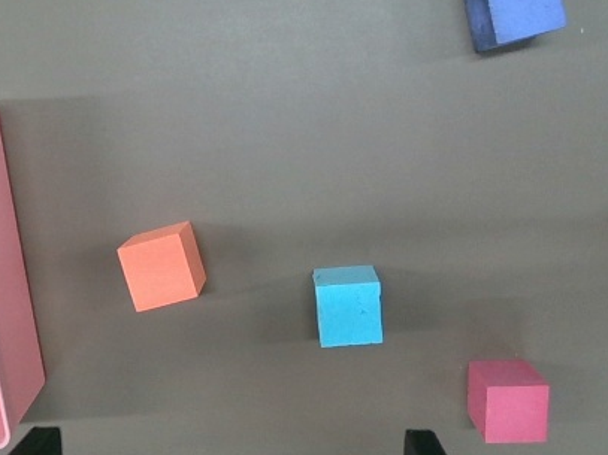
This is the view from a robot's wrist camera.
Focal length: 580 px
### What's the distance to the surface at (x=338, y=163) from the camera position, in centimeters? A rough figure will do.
56cm

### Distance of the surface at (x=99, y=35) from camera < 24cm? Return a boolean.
false

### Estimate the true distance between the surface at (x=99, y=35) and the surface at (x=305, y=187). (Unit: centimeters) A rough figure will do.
24cm

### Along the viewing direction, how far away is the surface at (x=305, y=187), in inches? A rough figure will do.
22in

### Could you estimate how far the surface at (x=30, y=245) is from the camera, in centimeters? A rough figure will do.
57cm

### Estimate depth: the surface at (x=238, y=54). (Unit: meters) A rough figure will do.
0.54m

